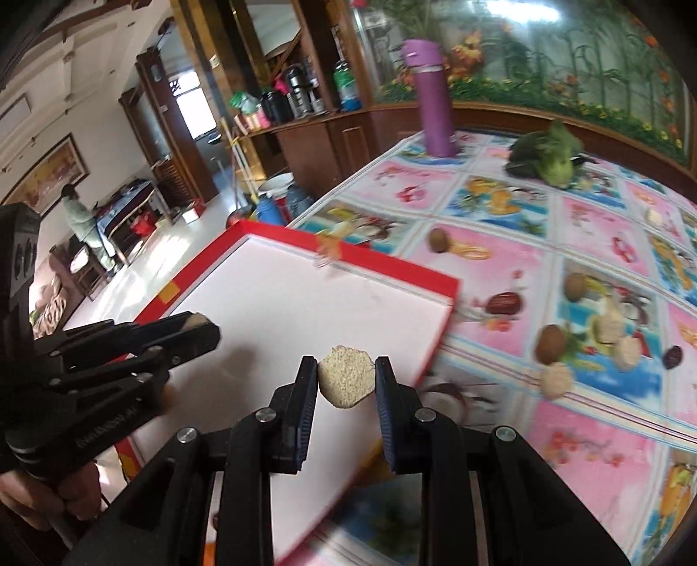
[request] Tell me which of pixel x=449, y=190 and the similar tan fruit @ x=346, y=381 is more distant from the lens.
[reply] pixel x=449, y=190
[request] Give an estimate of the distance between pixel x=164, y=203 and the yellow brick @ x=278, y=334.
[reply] not visible
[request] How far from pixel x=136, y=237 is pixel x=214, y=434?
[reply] about 4365 mm
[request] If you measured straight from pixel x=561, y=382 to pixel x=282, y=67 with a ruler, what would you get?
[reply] about 2177 mm
